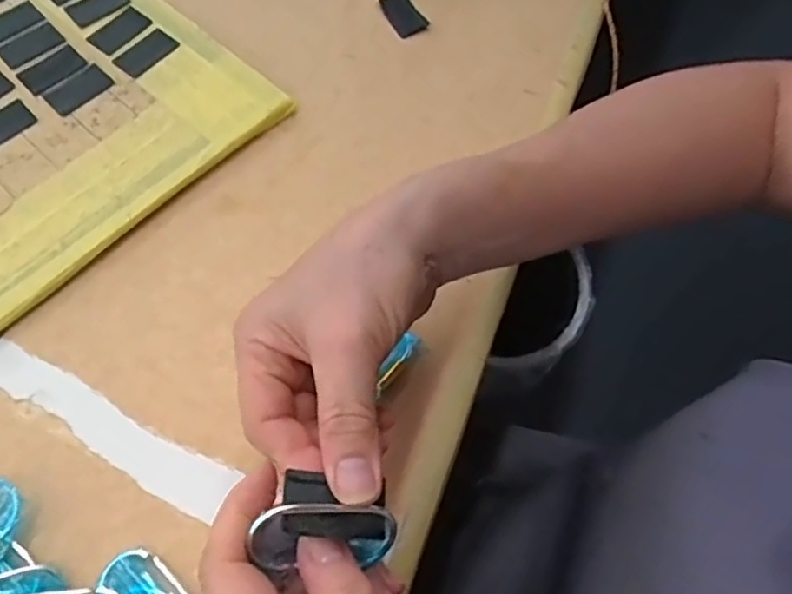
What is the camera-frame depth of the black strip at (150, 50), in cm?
45.5
